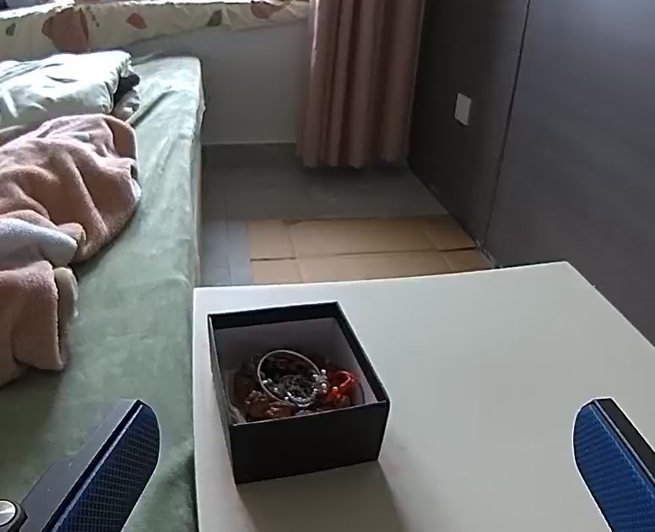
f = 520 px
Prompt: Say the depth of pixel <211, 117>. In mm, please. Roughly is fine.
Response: 1882

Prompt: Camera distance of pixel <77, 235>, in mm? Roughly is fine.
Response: 513

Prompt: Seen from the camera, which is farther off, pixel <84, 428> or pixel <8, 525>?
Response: pixel <84, 428>

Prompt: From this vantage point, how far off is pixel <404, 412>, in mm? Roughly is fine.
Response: 392

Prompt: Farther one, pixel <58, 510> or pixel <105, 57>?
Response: pixel <105, 57>

